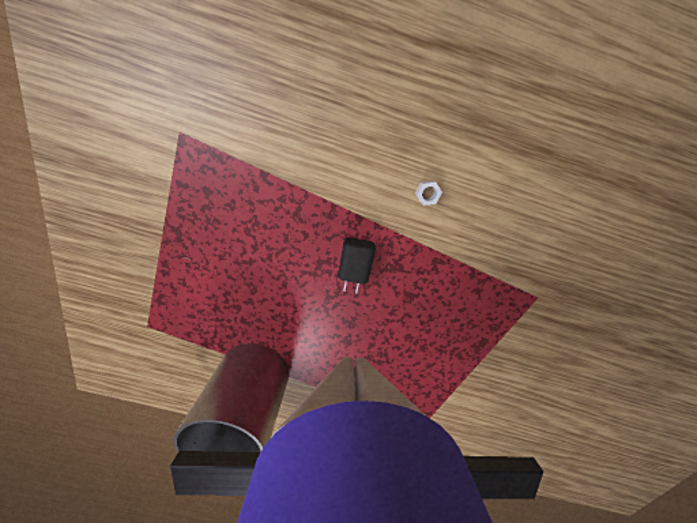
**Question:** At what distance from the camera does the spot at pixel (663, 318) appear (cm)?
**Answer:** 29.2

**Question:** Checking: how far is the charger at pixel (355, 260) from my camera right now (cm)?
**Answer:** 25.2

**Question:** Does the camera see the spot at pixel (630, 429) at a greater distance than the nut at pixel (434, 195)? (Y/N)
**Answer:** Y

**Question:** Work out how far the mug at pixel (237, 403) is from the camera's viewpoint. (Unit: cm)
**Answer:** 25.8

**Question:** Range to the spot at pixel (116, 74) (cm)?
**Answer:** 21.8

